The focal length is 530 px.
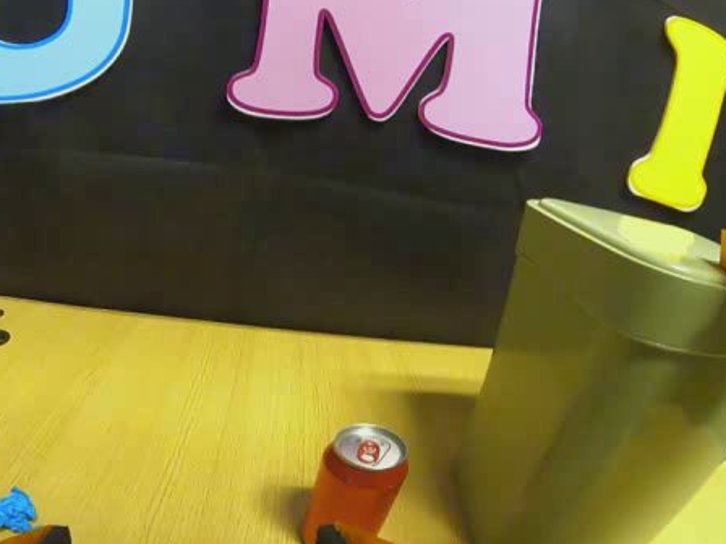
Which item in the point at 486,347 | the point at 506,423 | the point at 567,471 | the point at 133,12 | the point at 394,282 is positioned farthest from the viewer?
the point at 486,347

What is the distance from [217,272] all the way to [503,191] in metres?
0.37

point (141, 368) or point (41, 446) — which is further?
point (141, 368)

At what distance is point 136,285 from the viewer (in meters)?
0.62

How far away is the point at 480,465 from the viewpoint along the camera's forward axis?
410 mm

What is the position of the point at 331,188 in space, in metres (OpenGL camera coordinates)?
(-0.033, 0.108, -0.592)

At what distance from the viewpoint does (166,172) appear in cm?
55.4

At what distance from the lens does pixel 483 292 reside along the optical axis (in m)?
0.69

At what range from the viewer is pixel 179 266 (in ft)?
2.03

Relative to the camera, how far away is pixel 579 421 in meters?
0.28

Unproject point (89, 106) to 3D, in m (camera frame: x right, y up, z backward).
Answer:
(-0.292, 0.222, -0.499)

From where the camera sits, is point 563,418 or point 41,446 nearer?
point 563,418

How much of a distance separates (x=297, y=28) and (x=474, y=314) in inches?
18.33

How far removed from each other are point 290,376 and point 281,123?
328mm

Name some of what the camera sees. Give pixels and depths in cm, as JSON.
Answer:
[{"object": "bin", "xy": [611, 405], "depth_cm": 26.1}, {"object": "crumpled paper", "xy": [13, 509], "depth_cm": 29.3}]

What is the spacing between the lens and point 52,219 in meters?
0.56

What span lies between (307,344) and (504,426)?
1.170 feet

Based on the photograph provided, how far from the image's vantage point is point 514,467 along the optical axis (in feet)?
1.13
